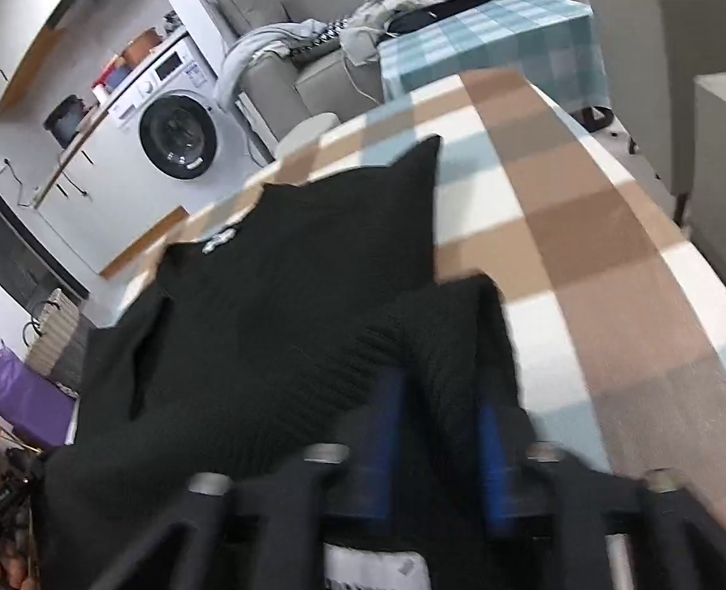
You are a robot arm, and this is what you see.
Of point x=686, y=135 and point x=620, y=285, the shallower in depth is point x=620, y=285.
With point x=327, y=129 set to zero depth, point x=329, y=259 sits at -1109 millimeters.
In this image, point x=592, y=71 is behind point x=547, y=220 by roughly 512 millimeters.
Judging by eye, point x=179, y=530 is 65 millimeters from the camera.
